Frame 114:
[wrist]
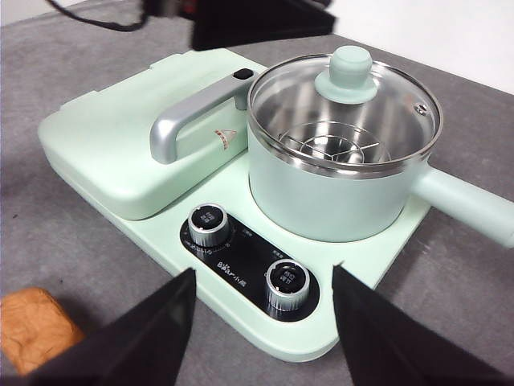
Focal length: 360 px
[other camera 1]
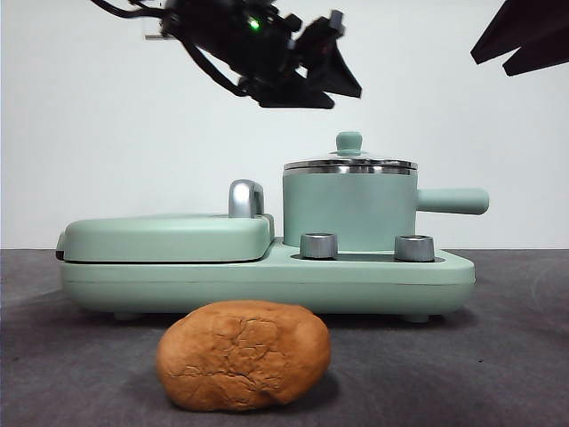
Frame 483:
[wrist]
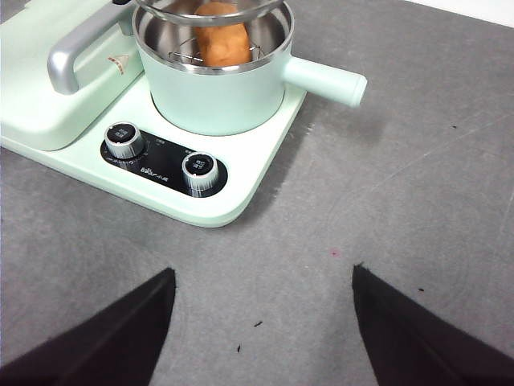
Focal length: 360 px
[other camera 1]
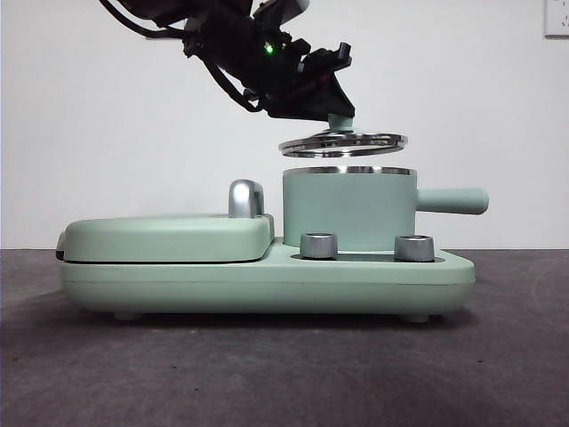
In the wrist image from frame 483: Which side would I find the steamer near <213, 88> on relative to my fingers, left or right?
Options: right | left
left
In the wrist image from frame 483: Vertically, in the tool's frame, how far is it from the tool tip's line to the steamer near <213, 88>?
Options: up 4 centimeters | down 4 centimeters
up 4 centimeters
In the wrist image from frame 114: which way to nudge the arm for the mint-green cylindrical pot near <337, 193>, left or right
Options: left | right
right
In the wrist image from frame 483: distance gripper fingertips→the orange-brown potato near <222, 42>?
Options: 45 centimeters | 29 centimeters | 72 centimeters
29 centimeters
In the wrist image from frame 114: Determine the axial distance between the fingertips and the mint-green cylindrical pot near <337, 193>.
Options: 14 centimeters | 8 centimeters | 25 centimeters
14 centimeters
